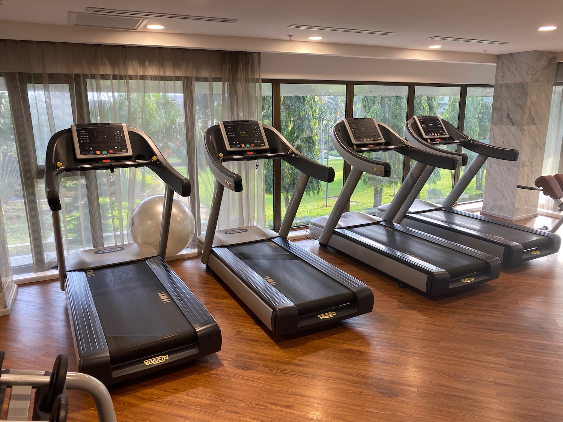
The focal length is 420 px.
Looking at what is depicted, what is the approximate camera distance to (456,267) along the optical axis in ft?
12.1

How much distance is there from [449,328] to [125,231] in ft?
10.9

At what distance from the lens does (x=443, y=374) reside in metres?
2.64

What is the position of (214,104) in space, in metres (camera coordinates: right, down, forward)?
(-0.74, -1.18, 4.62)

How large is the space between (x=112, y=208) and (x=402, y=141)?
3.19 m

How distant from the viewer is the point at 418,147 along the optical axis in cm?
474

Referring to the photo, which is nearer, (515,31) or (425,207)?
(515,31)

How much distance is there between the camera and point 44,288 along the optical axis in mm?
3904

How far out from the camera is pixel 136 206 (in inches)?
174

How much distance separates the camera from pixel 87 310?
2859 millimetres

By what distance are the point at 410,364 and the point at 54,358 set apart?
240 cm

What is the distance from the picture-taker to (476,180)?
284 inches

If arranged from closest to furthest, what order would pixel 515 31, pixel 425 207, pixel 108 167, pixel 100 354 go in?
pixel 100 354
pixel 108 167
pixel 515 31
pixel 425 207

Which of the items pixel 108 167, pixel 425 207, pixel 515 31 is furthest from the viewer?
pixel 425 207

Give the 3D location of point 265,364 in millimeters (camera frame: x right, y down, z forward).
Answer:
(-106, 1022, 2779)

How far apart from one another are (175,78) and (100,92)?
0.76 meters

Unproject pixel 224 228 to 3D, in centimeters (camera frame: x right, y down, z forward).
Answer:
(-67, 20, 495)

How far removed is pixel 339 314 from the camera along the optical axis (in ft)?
10.2

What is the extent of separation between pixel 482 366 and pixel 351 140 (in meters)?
2.57

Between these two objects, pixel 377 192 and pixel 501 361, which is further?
pixel 377 192

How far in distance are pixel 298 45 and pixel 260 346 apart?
10.2 feet

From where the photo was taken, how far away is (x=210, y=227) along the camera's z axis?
4.09 meters
